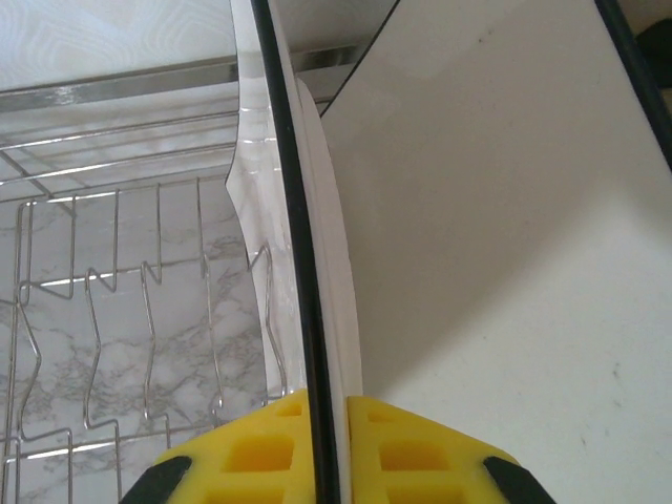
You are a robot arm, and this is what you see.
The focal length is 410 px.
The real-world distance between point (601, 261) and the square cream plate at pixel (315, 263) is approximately eight centimetres.
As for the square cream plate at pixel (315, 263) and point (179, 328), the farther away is point (179, 328).
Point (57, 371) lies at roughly twenty-nine centimetres from the camera.
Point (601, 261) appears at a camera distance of eleven centimetres.
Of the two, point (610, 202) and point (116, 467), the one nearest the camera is point (610, 202).
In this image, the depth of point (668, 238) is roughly nine centimetres.
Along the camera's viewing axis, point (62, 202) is thirty-two centimetres out.
